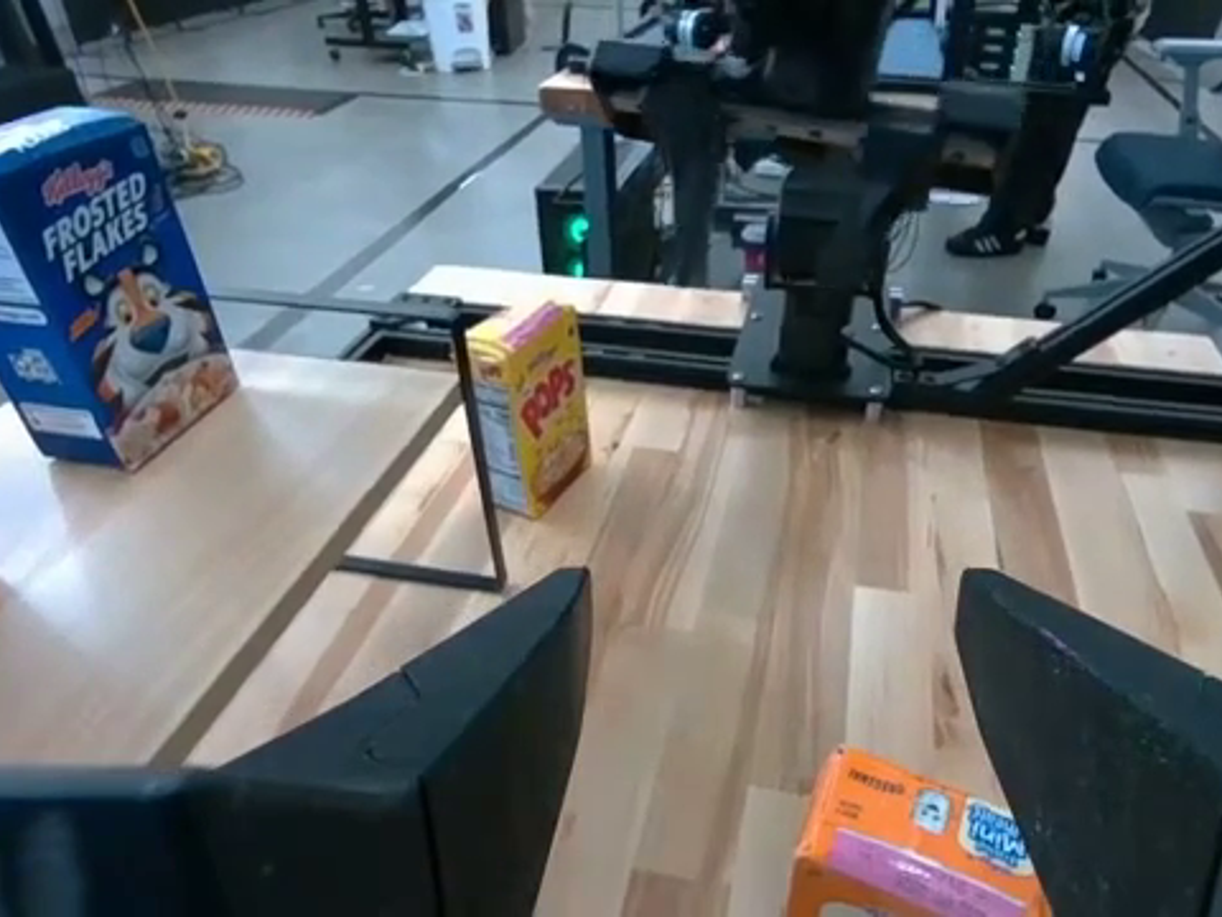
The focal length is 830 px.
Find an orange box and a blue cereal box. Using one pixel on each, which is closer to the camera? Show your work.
Orange box: at (912, 852), depth ≈ 23.7 cm
Blue cereal box: at (39, 212), depth ≈ 28.3 cm
Compare the depths: 23.7 < 28.3
Closer: orange box
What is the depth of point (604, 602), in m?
0.48
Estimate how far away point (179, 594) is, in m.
0.28
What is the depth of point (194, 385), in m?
0.36
